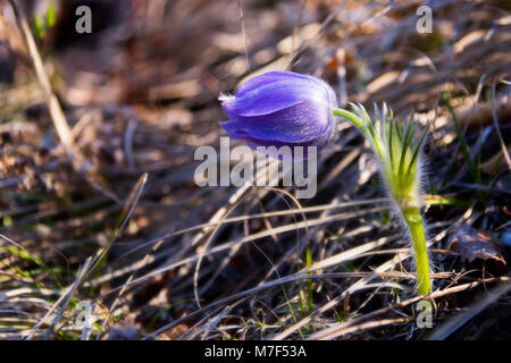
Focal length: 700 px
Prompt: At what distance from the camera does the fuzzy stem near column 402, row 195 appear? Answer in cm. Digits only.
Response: 25.4

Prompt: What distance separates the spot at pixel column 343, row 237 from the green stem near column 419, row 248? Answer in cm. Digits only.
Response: 6.0

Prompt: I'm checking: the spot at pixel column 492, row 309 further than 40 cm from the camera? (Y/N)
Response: N

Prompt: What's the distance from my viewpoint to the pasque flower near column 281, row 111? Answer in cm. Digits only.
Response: 25.8

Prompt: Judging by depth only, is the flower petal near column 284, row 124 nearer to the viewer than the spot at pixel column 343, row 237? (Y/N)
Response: Y

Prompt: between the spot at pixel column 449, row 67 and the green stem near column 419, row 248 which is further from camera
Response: spot at pixel column 449, row 67

